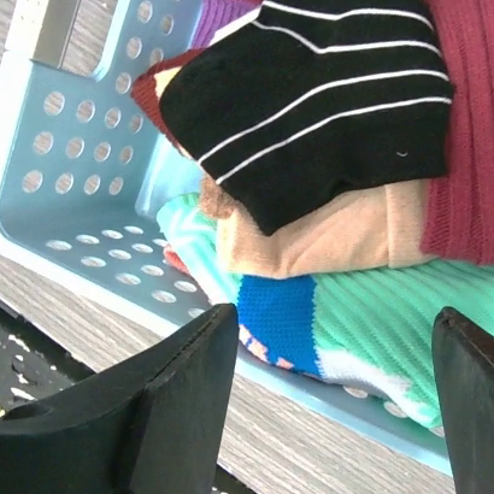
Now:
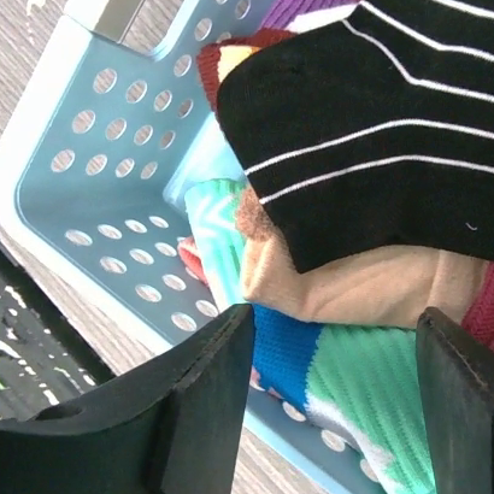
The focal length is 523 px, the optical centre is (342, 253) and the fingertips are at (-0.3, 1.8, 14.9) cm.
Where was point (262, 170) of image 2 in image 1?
[211, 156]
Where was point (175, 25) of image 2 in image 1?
[107, 47]
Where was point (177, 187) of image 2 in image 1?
[147, 201]
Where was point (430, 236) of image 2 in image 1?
[371, 174]
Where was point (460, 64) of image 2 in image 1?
[355, 25]
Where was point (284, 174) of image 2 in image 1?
[232, 155]
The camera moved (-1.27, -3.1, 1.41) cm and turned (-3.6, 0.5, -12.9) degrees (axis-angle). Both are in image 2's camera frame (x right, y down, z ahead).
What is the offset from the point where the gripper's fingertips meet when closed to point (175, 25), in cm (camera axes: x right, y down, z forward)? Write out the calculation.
Same point in image 1: (107, 47)
Lens distortion: small
Corrected for the turn = (107, 47) rotated by (3.6, -0.5, 12.9) degrees = (152, -43)
Shift in y = -43 - 25 = -68 px
Pixels from centre = -43 - 253 = -296 px
Depth = (focal length × move down - pixels from centre × move ahead) / shift = (523 × (-3.1) - (-296) × 1.41) / (-68) = (-1621.3 - (-417.36)) / (-68) = -1203.94 / (-68) = 17.7 cm
Right of the camera = (x - centre x) × depth / focal length = (175 - 342) × 17.7 / 523 = -5.7 cm
Down from the camera = (y - centre y) × depth / focal length = (25 - 253) × 17.7 / 523 = -7.7 cm
Offset = (right, down, depth) - fingertips = (-5.7, -7.7, 17.7) - (-0.3, 1.8, 14.9) = (-5.4, -9.5, 2.8) cm
Between the fingers? no
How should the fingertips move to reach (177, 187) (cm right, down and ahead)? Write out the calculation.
Same point in image 1: (147, 201)
Lens distortion: small
Corrected for the turn = (147, 201) rotated by (3.6, -0.5, 12.9) degrees = (160, 124)
Shift in y = 124 - 187 = -63 px
Pixels from centre = 124 - 253 = -129 px
Depth = (focal length × move down - pixels from centre × move ahead) / shift = (523 × (-3.1) - (-129) × 1.41) / (-63) = (-1621.3 - (-181.89)) / (-63) = -1439.41 / (-63) = 22.8 cm
Right of the camera = (x - centre x) × depth / focal length = (177 - 342) × 22.8 / 523 = -7.2 cm
Down from the camera = (y - centre y) × depth / focal length = (187 - 253) × 22.8 / 523 = -2.9 cm
Offset = (right, down, depth) - fingertips = (-7.2, -2.9, 22.8) - (-0.3, 1.8, 14.9) = (-6.9, -4.7, 7.9) cm
Between the fingers? no
